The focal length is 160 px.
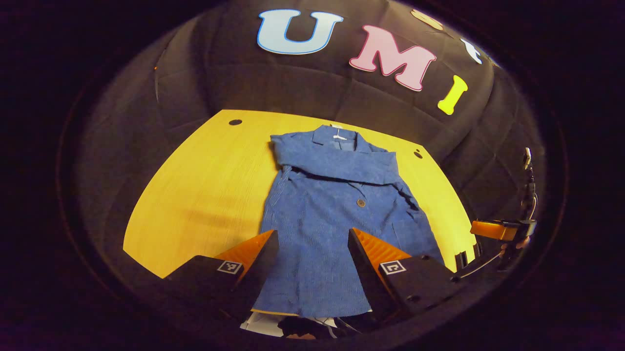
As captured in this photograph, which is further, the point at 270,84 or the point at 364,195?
the point at 270,84

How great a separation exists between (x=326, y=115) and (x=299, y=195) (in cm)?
50.8

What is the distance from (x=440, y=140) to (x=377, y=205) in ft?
2.598

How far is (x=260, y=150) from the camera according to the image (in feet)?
1.401

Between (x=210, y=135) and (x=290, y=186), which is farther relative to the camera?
(x=210, y=135)

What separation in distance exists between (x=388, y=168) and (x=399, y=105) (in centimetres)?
43.0

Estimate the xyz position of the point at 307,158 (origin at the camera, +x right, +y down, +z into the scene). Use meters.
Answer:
(-0.013, -0.063, 0.387)

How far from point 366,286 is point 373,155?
462 millimetres

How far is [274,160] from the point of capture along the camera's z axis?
0.405 metres

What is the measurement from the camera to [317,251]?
247 mm

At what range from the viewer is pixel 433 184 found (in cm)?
47.1

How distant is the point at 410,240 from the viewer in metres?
0.297

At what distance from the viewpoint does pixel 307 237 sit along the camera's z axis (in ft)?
0.851

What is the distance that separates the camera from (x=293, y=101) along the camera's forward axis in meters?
0.583

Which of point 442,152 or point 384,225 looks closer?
point 384,225

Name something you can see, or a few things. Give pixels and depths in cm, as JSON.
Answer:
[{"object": "yellow counter", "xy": [205, 185], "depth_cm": 30.2}]

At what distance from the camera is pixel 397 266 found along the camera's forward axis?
0.070 m

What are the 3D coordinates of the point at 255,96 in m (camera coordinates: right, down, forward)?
(-0.245, -0.403, 0.539)
